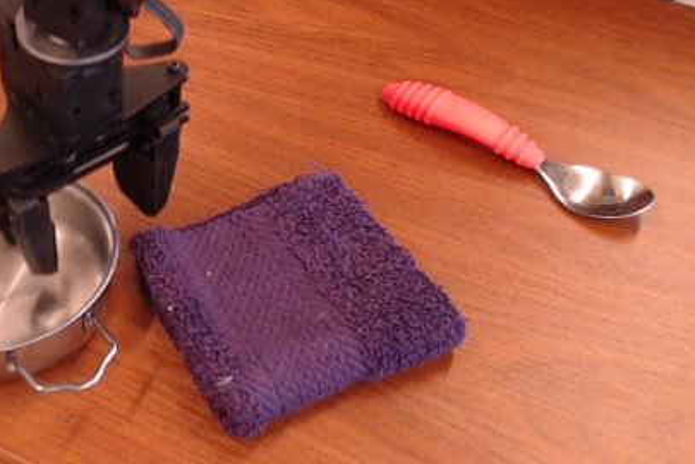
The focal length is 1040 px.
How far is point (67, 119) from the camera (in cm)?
38.0
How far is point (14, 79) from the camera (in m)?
0.397
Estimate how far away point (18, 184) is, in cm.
39.2
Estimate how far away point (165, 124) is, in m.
0.421
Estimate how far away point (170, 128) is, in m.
0.422
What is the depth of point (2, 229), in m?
0.426
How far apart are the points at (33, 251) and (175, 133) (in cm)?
7.4
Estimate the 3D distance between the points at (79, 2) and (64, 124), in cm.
5.5
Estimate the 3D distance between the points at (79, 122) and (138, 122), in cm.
4.4
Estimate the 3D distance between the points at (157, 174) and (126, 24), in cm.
8.4
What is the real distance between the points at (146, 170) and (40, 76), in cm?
7.7
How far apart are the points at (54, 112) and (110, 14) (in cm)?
4.6
